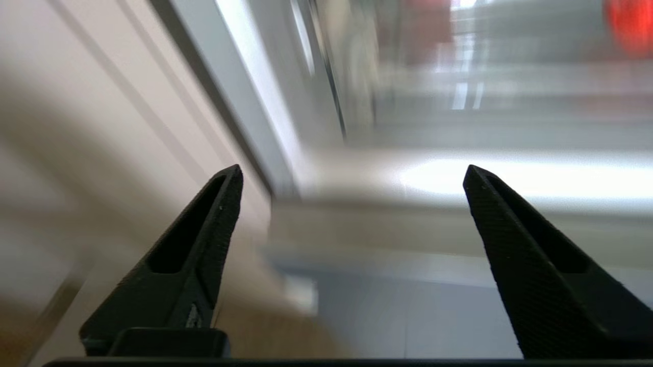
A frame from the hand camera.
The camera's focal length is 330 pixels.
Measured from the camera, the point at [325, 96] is 28.1 centimetres away.
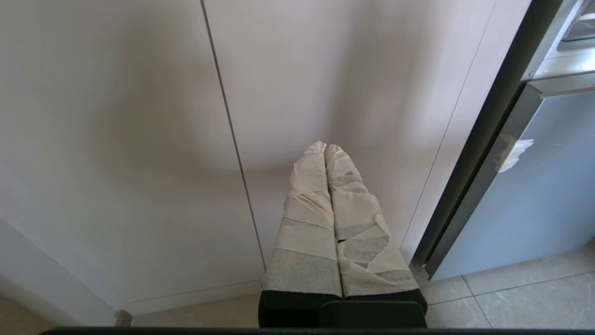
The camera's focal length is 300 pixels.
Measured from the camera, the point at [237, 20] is 42.9 centimetres away.
